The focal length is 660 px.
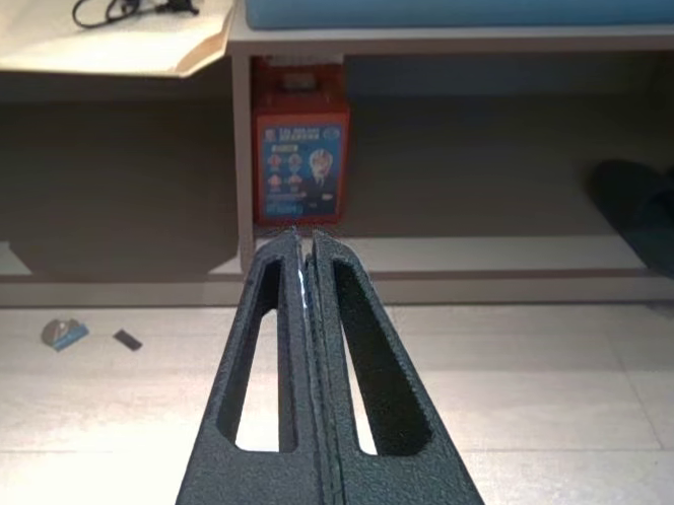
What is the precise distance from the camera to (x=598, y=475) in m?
0.849

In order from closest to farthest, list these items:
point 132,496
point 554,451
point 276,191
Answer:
point 132,496
point 554,451
point 276,191

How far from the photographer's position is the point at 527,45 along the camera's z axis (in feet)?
2.541

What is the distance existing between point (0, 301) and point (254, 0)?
0.590m

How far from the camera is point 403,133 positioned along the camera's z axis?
124.1cm

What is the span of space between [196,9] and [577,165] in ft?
2.399

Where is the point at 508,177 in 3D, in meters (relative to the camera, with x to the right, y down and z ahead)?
(0.281, -0.125, 1.163)

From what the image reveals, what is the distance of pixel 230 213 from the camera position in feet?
3.425

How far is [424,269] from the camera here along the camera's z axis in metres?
0.992

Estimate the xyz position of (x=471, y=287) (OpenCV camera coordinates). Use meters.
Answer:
(0.195, 0.053, 1.015)

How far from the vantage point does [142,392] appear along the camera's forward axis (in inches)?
34.38

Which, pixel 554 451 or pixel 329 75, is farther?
pixel 329 75

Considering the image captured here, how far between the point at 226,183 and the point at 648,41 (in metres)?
0.620

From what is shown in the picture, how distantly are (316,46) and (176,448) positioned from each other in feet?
1.697

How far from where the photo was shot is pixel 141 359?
914mm

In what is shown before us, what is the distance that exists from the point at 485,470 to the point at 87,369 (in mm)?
549

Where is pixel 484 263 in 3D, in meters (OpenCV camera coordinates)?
(0.212, 0.016, 1.008)

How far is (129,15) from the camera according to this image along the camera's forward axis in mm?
749

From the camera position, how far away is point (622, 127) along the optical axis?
129.7 centimetres

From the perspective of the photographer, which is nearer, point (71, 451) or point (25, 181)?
point (71, 451)

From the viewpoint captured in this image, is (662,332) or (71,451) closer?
(71,451)

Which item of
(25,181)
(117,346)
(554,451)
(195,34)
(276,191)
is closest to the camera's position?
(195,34)

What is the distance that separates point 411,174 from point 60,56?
640 mm
